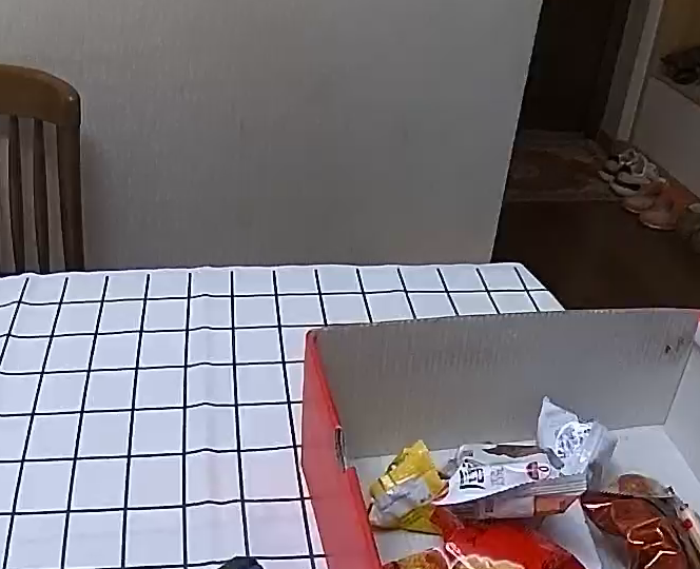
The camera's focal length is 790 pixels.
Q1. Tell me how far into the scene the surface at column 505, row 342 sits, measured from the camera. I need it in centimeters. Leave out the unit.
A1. 47

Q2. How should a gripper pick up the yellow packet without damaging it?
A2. Grip it gently by a loose edge of the wrapper so the contents aren't crushed.

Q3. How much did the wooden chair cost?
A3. Can't tell from the photo.

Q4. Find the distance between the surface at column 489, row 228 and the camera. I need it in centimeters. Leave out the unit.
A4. 149

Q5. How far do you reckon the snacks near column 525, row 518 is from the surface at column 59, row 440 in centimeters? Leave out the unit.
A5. 31

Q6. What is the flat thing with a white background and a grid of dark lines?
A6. A checked tablecloth.

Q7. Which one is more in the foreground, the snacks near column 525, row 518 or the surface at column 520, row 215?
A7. snacks near column 525, row 518

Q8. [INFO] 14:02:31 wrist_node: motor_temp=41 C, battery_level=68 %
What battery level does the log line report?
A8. The log line reports a battery level of 68 %.

